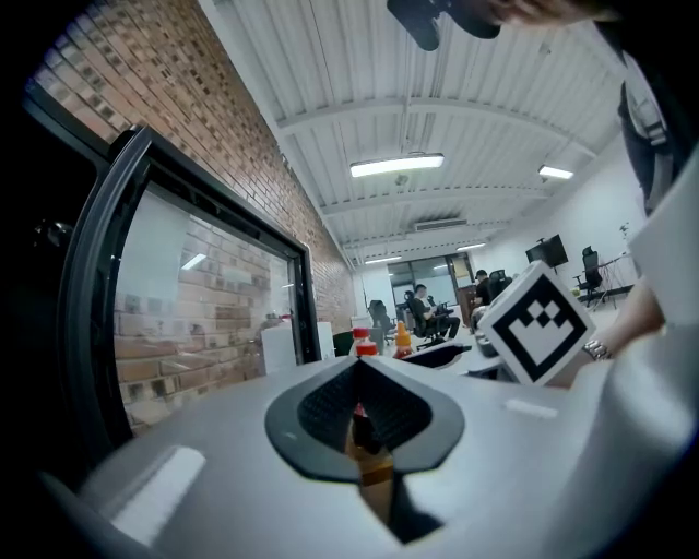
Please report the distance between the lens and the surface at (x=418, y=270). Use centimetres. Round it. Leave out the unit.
427
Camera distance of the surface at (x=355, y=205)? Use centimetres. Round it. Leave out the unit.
293
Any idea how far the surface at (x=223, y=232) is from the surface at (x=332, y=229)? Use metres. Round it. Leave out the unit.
3.65
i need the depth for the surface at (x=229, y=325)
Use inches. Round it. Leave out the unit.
8
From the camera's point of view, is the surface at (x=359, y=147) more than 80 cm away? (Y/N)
Y
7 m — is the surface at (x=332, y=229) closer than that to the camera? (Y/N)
Y
